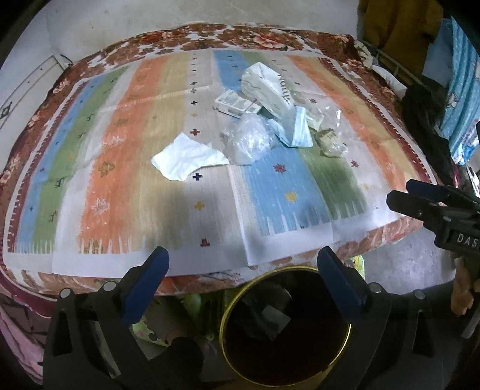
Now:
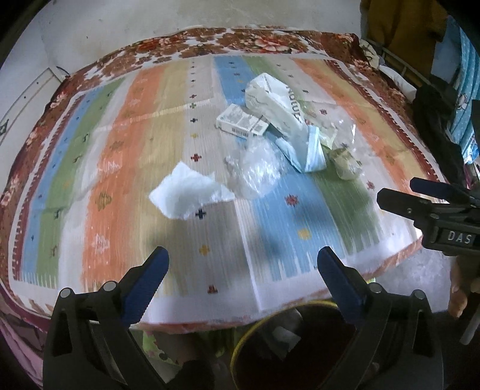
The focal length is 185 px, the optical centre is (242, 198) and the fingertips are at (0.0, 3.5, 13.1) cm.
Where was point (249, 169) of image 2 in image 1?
[242, 137]
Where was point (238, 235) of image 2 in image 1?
[231, 194]
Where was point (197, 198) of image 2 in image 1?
[195, 160]
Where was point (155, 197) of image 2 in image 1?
[156, 161]
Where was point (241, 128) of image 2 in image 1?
[237, 109]
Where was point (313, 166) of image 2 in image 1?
[300, 141]
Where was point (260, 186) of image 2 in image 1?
[252, 152]
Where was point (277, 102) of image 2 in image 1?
[269, 86]
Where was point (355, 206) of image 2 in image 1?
[339, 179]
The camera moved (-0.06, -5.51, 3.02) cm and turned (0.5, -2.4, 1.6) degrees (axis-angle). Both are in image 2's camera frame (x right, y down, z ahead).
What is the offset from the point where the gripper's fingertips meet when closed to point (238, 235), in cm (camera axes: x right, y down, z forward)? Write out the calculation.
Match in image 1: (231, 194)
Lens distortion: small
Corrected for the turn = (231, 194) rotated by (-0.5, 2.4, -1.6) degrees = (239, 196)
Disparity in y = 196 - 235 = -39 px
Pixels from centre = 196 - 198 = -2 px
Depth = (focal length * move down - pixels from centre * move ahead) / disparity = (185 * (-5.51) - (-2) * 3.02) / (-39) = (-1019.35 - (-6.04)) / (-39) = -1013.31 / (-39) = 26.0 cm
Right of the camera = (x - centre x) * depth / focal length = (238 - 242) * 26.0 / 185 = -0.6 cm
Down from the camera = (y - centre y) * depth / focal length = (235 - 198) * 26.0 / 185 = 5.2 cm
From the fingertips = (right, down, depth) - fingertips = (-0.6, 5.2, 26.0) - (0.0, 3.5, 13.1) = (-0.6, 1.7, 12.9) cm
Is that point where the fingertips would close? no
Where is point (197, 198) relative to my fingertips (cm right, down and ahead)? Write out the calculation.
Match in image 1: (195, 160)
Lens distortion: small
Corrected for the turn = (195, 160) rotated by (-0.5, 2.4, -1.6) degrees = (202, 163)
Disparity in y = 163 - 198 = -35 px
Pixels from centre = 163 - 198 = -35 px
Depth = (focal length * move down - pixels from centre * move ahead) / disparity = (185 * (-5.51) - (-35) * 3.02) / (-35) = (-1019.35 - (-105.7)) / (-35) = -913.65 / (-35) = 26.1 cm
Right of the camera: about -6.6 cm
Down from the camera: about 0.0 cm
From the fingertips = (right, down, depth) - fingertips = (-6.6, 0.0, 26.1) - (0.0, 3.5, 13.1) = (-6.6, -3.5, 13.0) cm
Is that point where the fingertips would close? no
